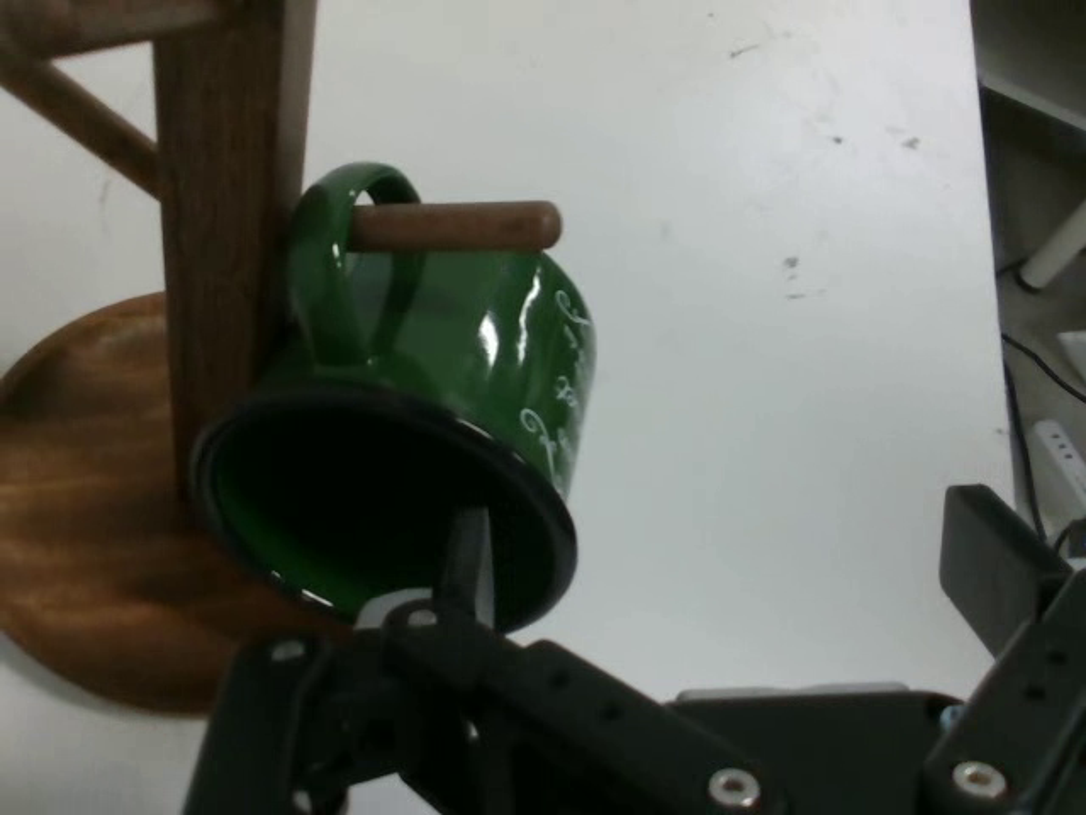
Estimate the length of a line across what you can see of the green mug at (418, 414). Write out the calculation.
True span ~ 7.4 cm
Edge pixels: (276, 354), (570, 478)
Span in the image = sqrt((570 - 276)**2 + (478 - 354)**2) = 319 px
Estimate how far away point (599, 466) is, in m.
0.385
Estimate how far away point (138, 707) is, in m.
0.288
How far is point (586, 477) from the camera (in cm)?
38.1
